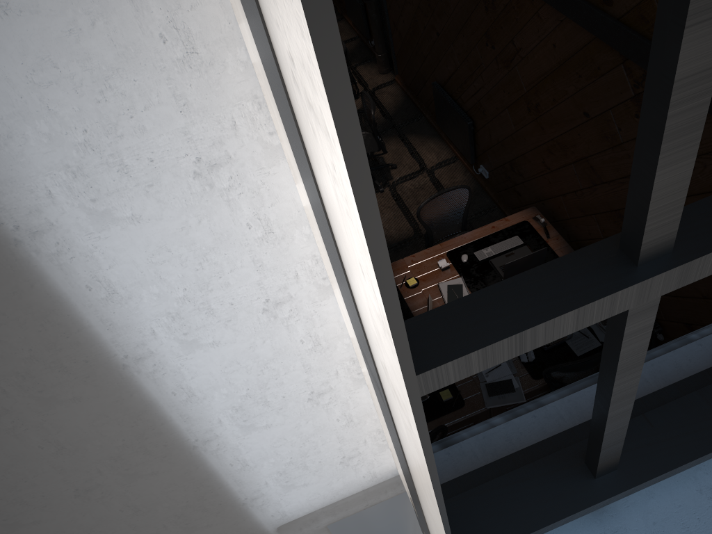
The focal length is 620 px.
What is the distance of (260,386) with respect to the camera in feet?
4.60

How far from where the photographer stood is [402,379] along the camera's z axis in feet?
1.65

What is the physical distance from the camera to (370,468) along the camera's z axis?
1841 mm

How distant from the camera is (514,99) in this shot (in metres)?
5.70

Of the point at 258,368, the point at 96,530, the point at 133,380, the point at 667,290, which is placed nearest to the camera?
the point at 667,290

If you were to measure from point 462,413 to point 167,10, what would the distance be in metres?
4.21

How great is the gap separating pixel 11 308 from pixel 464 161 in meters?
6.97

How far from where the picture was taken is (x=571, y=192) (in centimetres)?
534

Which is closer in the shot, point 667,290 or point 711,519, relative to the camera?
point 667,290

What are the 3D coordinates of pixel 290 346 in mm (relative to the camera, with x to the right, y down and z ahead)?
(-142, 174, 1344)

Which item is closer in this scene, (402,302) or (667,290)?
(667,290)

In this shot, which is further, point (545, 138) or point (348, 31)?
point (348, 31)

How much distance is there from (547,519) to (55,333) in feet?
3.86

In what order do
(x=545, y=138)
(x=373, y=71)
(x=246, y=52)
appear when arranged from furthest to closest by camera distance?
(x=373, y=71)
(x=545, y=138)
(x=246, y=52)

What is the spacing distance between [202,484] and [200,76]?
1.11 meters

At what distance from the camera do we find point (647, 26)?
11.8 feet

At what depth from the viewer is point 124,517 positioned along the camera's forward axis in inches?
62.3

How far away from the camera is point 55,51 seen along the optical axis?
798 mm

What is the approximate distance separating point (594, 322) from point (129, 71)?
78 cm

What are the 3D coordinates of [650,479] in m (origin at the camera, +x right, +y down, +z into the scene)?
(0.71, 0.52, 1.50)

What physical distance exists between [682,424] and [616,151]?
3264mm

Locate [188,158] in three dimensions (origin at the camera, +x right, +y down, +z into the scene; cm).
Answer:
(-26, -17, 96)

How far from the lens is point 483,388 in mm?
4714
